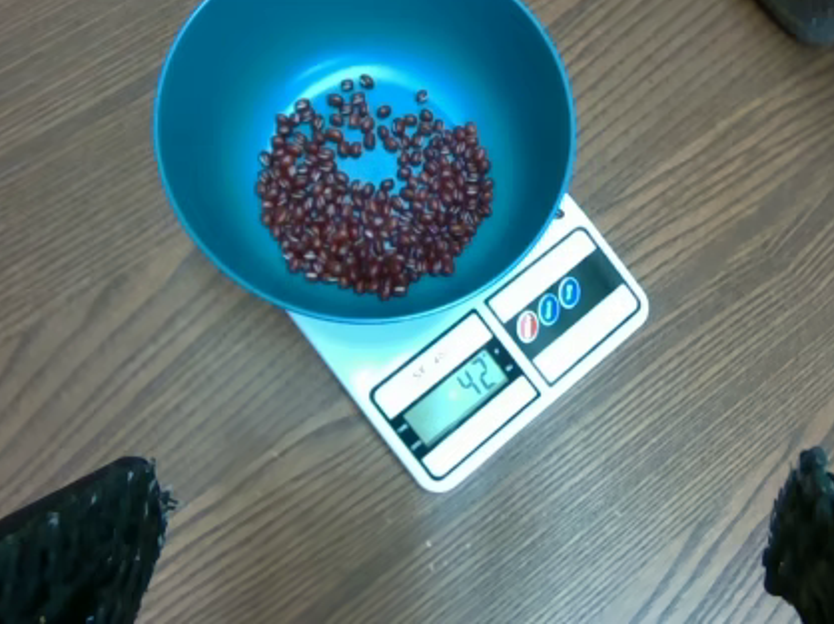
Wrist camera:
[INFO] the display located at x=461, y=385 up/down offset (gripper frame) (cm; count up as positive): -12.3
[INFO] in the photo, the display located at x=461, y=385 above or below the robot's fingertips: above
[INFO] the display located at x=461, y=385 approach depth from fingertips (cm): 19.3
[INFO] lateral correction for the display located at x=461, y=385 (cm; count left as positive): 0.9
